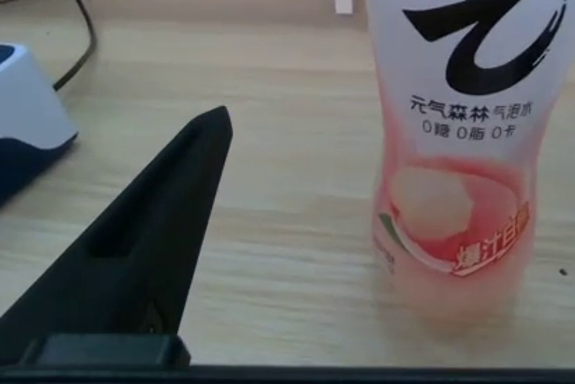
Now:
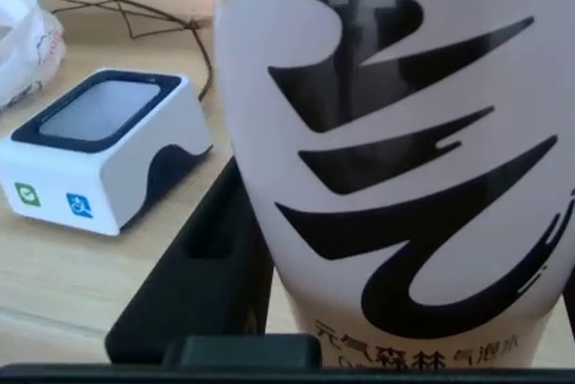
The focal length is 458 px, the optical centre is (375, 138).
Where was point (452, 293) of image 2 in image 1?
moved
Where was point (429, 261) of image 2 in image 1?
moved
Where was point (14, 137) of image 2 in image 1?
out of view
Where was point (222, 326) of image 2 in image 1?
on the gripper
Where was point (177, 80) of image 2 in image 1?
[9, 50]
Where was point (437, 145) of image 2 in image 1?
moved
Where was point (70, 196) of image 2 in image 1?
out of view
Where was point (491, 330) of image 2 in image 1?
on the gripper
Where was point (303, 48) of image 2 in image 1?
moved
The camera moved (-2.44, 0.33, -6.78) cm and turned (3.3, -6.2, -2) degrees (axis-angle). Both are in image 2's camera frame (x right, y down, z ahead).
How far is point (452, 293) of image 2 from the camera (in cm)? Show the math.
Same point in image 1: it moved, so can't triangulate
Depth ≈ 7.4 cm
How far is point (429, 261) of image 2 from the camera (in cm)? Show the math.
Same point in image 1: it moved, so can't triangulate
Depth ≈ 7.1 cm
